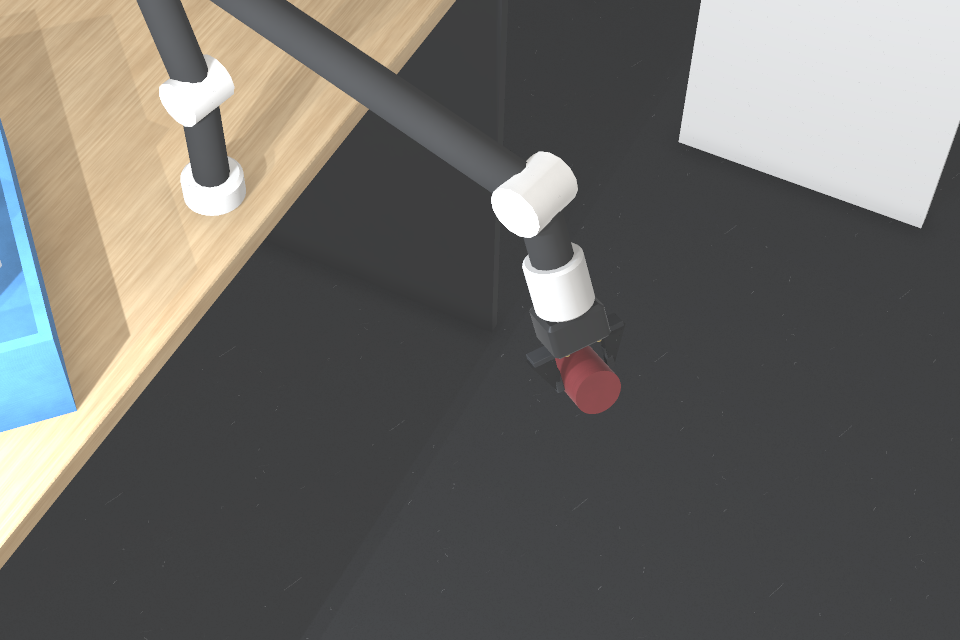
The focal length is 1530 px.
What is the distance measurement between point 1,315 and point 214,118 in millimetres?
310

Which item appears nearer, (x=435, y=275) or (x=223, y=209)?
(x=223, y=209)

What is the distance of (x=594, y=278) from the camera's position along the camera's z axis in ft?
9.268

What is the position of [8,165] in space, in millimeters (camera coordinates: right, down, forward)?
(-497, -163, 1618)

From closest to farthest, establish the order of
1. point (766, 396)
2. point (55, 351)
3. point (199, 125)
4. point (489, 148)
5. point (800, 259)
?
point (489, 148), point (55, 351), point (199, 125), point (766, 396), point (800, 259)

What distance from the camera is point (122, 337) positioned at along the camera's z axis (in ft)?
5.343

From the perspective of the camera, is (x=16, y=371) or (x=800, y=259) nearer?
(x=16, y=371)

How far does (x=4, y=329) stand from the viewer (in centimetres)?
162.9

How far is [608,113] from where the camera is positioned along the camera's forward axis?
10.160 ft

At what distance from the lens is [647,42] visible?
3.232 m

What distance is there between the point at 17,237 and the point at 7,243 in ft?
0.525

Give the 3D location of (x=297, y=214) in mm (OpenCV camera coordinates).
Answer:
(-329, -190, 2763)

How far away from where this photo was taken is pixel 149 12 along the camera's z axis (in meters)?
1.551

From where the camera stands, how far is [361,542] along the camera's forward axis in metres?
2.471

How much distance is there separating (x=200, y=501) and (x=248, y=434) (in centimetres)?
14.9

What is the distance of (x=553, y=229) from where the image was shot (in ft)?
4.531

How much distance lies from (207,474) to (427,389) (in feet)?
1.322
